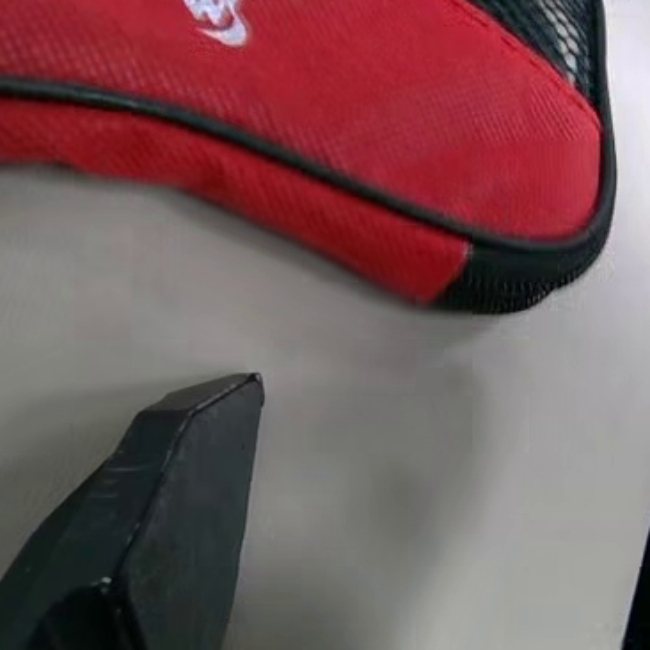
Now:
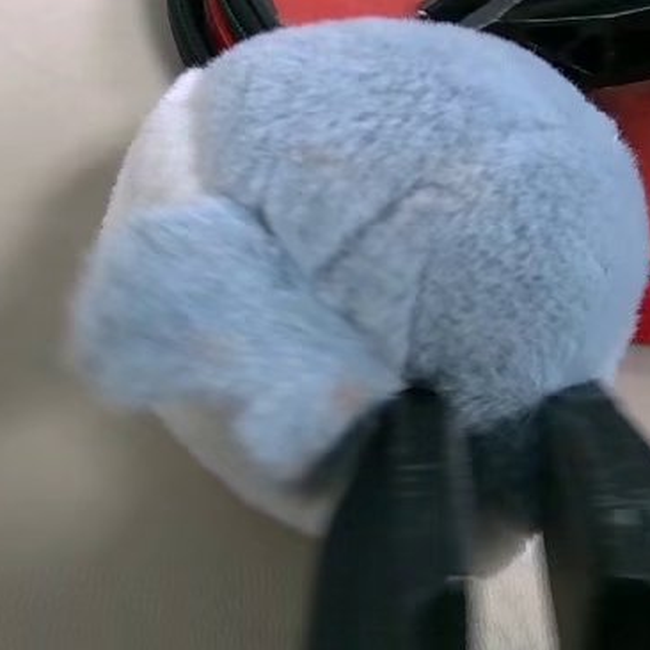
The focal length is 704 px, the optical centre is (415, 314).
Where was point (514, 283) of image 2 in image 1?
out of view
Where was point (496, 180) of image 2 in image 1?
out of view
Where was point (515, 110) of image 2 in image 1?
out of view
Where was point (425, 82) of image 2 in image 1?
out of view
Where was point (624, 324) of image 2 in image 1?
out of view
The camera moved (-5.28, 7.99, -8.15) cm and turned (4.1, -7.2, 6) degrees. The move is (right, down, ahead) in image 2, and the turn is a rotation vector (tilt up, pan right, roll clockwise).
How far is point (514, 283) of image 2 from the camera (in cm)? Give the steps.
In image 1: out of view, so can't triangulate
Depth ~ 8.1 cm
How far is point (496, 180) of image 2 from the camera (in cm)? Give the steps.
In image 1: out of view, so can't triangulate
Depth ~ 8.2 cm
